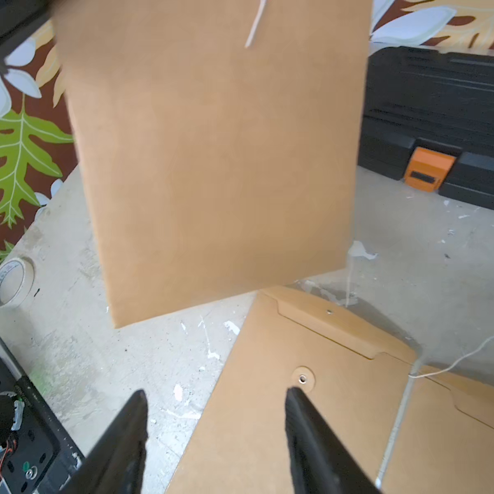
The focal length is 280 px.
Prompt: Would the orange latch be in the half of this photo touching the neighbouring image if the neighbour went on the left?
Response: no

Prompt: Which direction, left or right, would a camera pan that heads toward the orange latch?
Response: right

